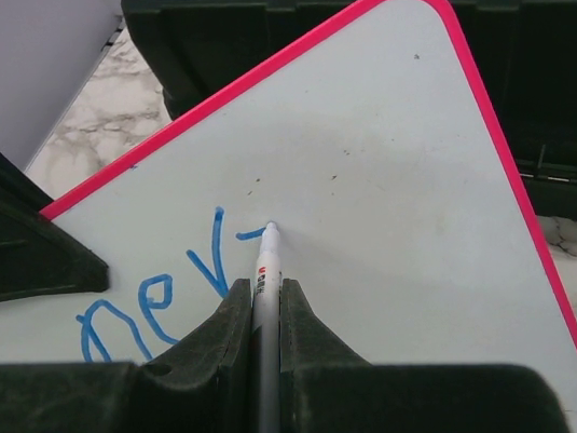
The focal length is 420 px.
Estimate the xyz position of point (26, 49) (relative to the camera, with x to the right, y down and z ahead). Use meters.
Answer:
(-0.372, -0.237, 0.603)

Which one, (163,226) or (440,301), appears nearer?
(163,226)

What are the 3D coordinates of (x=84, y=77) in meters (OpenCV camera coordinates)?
(-0.320, -0.218, 0.668)

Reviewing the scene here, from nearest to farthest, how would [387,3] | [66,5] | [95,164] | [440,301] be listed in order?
[387,3] < [440,301] < [95,164] < [66,5]

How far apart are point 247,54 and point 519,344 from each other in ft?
0.796

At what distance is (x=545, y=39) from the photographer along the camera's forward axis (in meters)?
0.211

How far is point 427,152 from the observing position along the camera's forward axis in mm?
182

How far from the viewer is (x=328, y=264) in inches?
7.63

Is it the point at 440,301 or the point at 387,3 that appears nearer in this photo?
the point at 387,3

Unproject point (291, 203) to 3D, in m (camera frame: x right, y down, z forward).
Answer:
(0.001, -0.006, 0.185)

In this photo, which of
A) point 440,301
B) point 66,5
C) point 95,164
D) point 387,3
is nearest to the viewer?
point 387,3

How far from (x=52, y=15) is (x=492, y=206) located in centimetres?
68.2

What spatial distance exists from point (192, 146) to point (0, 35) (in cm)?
56.8

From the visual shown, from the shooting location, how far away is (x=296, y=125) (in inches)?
6.90

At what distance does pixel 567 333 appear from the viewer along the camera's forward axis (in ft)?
0.687

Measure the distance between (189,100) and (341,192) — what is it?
0.217m

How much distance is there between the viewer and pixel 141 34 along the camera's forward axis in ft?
1.014

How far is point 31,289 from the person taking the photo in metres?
0.174

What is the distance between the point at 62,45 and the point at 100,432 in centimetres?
75.2

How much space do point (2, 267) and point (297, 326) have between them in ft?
0.448

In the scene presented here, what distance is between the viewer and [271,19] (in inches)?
10.25

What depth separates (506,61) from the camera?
226 mm

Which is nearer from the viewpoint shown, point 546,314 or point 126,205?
point 126,205
